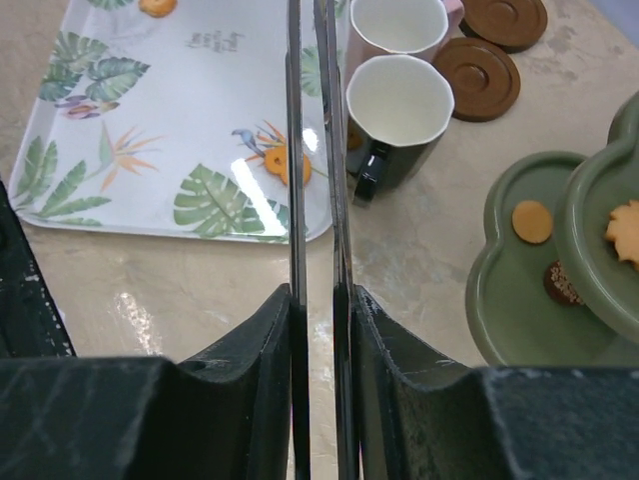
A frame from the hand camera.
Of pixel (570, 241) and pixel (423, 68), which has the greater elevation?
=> pixel (570, 241)
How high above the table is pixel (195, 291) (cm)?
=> roughly 0.0 cm
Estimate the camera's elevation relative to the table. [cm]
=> roughly 35.7 cm
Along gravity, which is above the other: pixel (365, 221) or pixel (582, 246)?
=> pixel (582, 246)
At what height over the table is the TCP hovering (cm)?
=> roughly 20.9 cm
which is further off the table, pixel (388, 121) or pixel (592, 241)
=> pixel (592, 241)
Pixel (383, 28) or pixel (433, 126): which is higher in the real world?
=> pixel (433, 126)
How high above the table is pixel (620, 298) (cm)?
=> roughly 14.0 cm
